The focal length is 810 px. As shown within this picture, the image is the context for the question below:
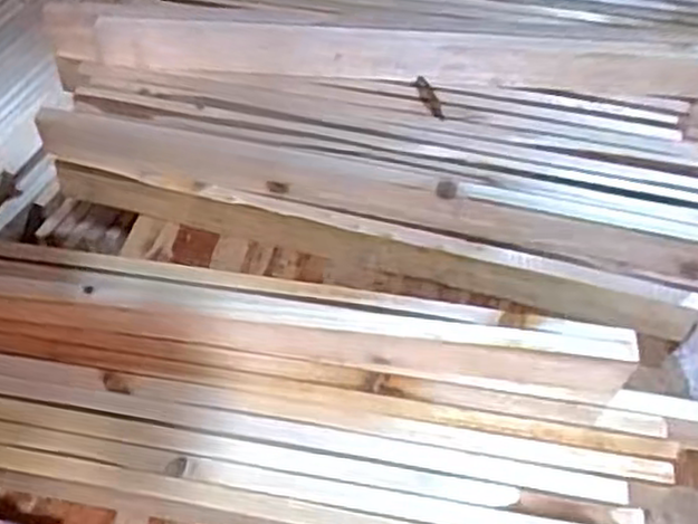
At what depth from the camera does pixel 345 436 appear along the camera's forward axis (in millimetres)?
507

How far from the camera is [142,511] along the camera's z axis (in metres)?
0.504

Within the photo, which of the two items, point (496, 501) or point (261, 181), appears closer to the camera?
point (496, 501)

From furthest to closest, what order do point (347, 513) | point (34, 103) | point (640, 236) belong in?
point (34, 103)
point (640, 236)
point (347, 513)

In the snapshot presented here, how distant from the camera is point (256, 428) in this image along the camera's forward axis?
1.657ft

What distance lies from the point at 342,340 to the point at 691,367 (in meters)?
0.259

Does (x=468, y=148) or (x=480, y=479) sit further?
(x=468, y=148)

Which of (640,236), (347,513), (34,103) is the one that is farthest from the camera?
(34,103)

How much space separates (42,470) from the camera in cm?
47.6

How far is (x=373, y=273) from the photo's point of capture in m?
0.630

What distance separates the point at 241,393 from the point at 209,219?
166 millimetres

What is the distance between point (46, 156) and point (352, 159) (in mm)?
431

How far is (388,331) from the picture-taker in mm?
512

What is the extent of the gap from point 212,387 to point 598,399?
0.802ft

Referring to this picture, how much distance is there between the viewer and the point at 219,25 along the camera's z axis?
626 millimetres

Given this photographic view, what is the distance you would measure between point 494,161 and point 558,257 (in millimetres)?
83

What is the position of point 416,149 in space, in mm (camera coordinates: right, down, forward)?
(49, -84, 611)

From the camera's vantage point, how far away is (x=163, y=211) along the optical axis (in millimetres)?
632

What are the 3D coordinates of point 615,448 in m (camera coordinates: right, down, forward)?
(0.160, 0.113, 0.520)

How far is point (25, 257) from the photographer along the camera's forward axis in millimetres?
563

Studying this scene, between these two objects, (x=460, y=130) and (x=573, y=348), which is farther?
(x=460, y=130)

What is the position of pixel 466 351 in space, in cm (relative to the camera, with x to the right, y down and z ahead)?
(7.1, 5.5, 51.6)

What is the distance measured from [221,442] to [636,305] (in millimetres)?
306
